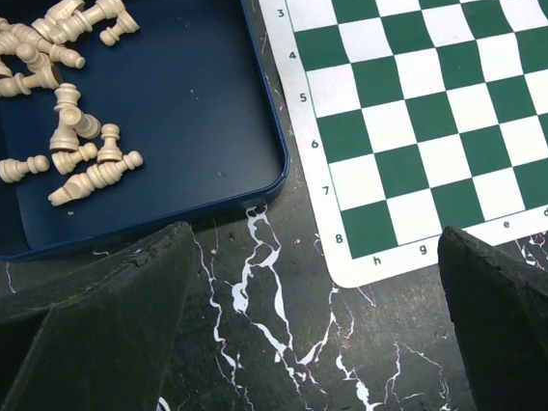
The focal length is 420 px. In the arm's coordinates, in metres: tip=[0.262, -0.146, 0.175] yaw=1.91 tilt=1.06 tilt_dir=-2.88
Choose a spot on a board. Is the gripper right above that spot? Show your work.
Board: at (483, 119)
Going straight down, the gripper lands at: (286, 246)
Offset right in the picture ≈ 0.160 m
Offset up in the picture ≈ 0.105 m
Picture right, in the arm's axes = (cos(yaw), sin(yaw)) = (cos(1.91), sin(1.91)) = (-0.333, 0.943)
Picture up, in the arm's axes = (-sin(yaw), cos(yaw)) = (-0.943, -0.333)
Move = offset right × picture right + offset up × picture up = 0.160 × (-0.333, 0.943) + 0.105 × (-0.943, -0.333) = (-0.152, 0.116) m
Goal = tip + move = (0.262, -0.146) + (-0.152, 0.116) = (0.110, -0.030) m
Distance to move = √((-0.152)² + 0.116²) = 0.191 m
Lined up (within 0.02 m)? 0.191 ≥ 0.02, so no
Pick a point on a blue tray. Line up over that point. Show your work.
Blue tray: at (174, 85)
Going straight down, the gripper lands at: (286, 246)
Offset right in the picture ≈ -0.087 m
Offset up in the picture ≈ 0.119 m
Picture right, in the arm's axes = (cos(yaw), sin(yaw)) = (cos(1.91), sin(1.91)) = (-0.333, 0.943)
Picture up, in the arm's axes = (-sin(yaw), cos(yaw)) = (-0.943, -0.333)
Move = offset right × picture right + offset up × picture up = -0.087 × (-0.333, 0.943) + 0.119 × (-0.943, -0.333) = (-0.083, -0.122) m
Goal = tip + move = (0.262, -0.146) + (-0.083, -0.122) = (0.179, -0.268) m
Distance to move = √((-0.083)² + (-0.122)²) = 0.148 m
Lined up to begin with (within 0.02 m)? 0.148 ≥ 0.02, so no
